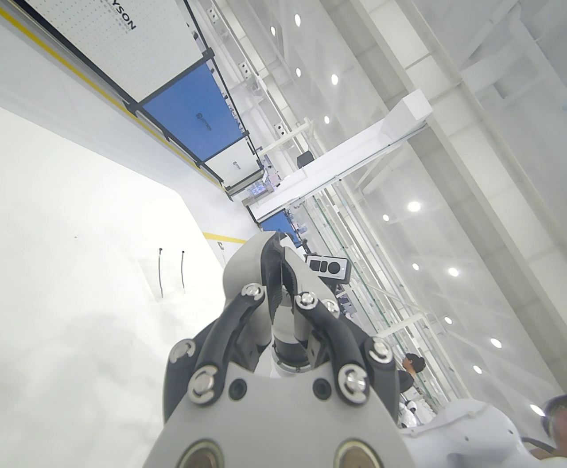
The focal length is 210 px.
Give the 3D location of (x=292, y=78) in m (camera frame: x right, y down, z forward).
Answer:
(0.298, -3.872, 4.547)

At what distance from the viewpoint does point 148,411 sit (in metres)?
0.265

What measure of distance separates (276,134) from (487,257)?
458.3 cm

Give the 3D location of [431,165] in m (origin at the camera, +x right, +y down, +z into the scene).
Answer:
(2.064, -1.113, 2.699)

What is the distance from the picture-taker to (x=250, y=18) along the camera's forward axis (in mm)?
4425

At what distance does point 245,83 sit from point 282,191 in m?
3.184

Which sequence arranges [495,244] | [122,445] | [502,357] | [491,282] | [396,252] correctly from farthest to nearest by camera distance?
[396,252], [502,357], [491,282], [495,244], [122,445]

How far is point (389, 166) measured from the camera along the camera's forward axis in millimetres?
3462

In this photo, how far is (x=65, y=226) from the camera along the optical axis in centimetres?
29.1

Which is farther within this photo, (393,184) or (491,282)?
(393,184)

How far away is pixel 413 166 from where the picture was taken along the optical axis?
9.849 feet

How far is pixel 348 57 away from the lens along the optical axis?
2.979 m

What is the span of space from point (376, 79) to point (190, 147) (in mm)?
2747

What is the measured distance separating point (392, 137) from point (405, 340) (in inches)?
188.07

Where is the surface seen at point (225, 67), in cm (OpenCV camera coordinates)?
(-121.3, -405.5, 443.9)

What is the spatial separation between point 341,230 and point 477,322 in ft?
10.485

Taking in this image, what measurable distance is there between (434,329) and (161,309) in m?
5.620

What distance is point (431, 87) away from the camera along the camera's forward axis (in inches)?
84.74

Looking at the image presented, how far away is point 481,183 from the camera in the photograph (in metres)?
2.055

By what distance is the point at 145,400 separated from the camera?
0.269 metres

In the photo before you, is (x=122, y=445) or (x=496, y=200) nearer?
(x=122, y=445)

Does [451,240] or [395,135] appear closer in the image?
[395,135]

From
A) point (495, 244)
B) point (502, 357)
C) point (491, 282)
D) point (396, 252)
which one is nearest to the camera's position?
point (495, 244)
